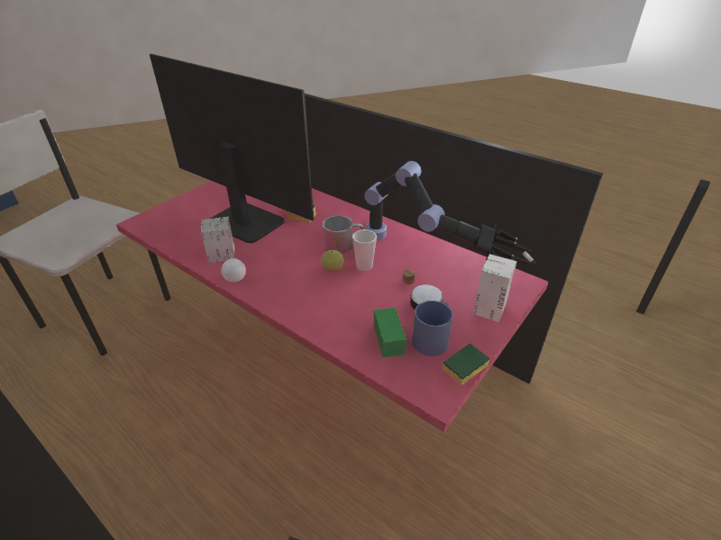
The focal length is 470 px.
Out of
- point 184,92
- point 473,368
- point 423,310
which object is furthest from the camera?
point 184,92

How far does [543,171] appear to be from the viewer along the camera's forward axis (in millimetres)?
1392

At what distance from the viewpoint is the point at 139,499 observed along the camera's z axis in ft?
4.948

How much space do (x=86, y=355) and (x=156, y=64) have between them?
4.113 feet

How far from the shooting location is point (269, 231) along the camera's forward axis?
1.528 metres

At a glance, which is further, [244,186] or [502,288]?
[244,186]

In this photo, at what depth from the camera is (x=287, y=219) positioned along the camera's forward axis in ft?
5.231

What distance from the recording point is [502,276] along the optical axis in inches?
44.21

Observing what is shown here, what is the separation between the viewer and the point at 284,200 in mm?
1396

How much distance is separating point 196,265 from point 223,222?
0.512 ft

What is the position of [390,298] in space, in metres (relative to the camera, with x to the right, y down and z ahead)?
(0.082, 0.077, 1.281)

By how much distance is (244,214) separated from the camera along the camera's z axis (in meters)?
1.523

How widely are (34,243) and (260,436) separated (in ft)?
3.787

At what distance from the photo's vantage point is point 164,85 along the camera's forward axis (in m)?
1.449

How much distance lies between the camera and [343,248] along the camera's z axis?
143.5 cm

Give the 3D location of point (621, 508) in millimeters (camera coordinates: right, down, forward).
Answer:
(820, 749, 1483)

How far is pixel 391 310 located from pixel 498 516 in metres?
0.811

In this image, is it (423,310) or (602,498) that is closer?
(423,310)

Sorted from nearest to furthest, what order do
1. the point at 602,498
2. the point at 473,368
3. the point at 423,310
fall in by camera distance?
the point at 473,368, the point at 423,310, the point at 602,498

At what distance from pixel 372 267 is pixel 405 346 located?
34.5cm

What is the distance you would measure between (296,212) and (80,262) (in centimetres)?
93.7

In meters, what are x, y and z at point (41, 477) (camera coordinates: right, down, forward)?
(-0.610, 0.397, 0.901)
